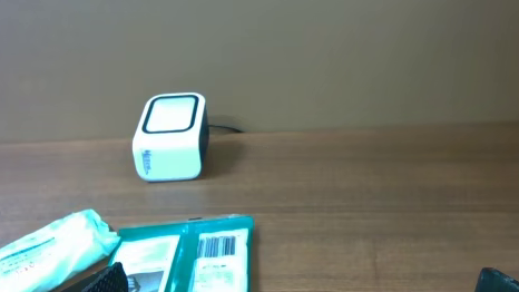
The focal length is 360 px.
Sweeping your eyes across the image from right to left, which do you reach first, the green packet at (184, 259) or the pale pouch?
the green packet
To swap the places of the green packet at (184, 259) and the pale pouch, which way in the image must the pale pouch move, left or right?
right
